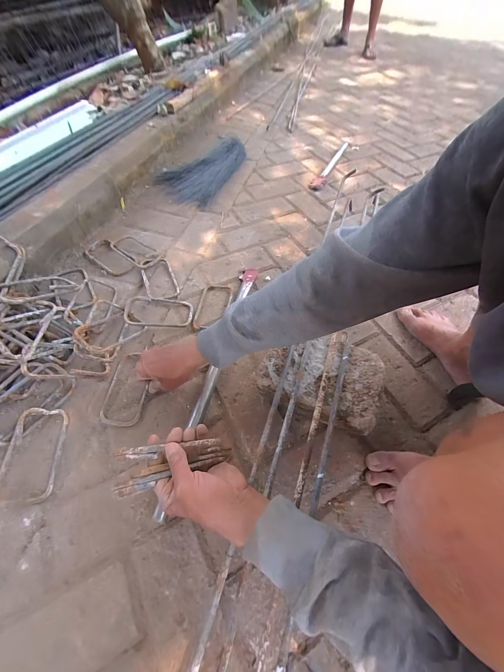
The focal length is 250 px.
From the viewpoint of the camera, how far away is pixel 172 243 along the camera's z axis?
74.2 centimetres

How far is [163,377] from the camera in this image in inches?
17.30

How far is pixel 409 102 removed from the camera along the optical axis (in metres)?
1.52

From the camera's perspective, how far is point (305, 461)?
37.0cm

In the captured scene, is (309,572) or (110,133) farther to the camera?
(110,133)

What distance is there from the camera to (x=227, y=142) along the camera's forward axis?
1029 mm

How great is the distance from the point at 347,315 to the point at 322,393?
0.511 ft

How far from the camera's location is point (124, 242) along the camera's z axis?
70.0 centimetres

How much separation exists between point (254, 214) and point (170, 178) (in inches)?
12.65

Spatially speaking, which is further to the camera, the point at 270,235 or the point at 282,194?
the point at 282,194

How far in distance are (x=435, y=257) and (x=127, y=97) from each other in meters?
1.36

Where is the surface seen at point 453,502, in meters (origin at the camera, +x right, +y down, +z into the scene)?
(0.103, 0.085, 0.129)

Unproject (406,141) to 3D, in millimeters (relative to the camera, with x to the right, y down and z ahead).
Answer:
(730, -917, 1193)

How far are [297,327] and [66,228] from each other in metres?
0.63

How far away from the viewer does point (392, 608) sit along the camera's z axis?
0.749ft

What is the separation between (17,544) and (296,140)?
1.55m

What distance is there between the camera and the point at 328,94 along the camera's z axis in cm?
153.1

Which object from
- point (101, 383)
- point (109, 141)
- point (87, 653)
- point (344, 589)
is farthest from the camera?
point (109, 141)

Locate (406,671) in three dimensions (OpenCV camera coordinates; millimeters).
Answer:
(127, 275, 208)

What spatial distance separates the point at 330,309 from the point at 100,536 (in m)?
0.48

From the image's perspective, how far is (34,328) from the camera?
0.49 metres

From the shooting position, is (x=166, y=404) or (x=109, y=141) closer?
(x=166, y=404)

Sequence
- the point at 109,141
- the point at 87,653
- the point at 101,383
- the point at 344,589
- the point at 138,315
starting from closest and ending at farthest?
the point at 344,589, the point at 87,653, the point at 101,383, the point at 138,315, the point at 109,141
